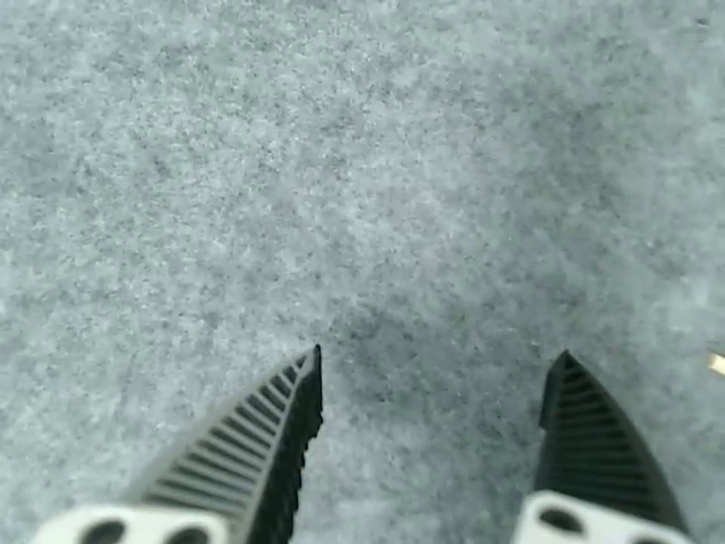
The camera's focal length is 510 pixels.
The depth of the point at (67, 302) is 5.8 inches.
The estimated depth of the point at (670, 308) from the camera is 5.9 inches.
The distance of the point at (49, 241) from the point at (560, 210) is about 5.9 inches.
Looking through the camera, the point at (560, 210) is about 6.0 inches away.
The distance from the camera to the point at (329, 406) is 5.7 inches.
The camera is separated from the point at (26, 526) by 5.6 inches.
From the viewpoint of this photo, the point at (49, 241) is 5.9 inches away.
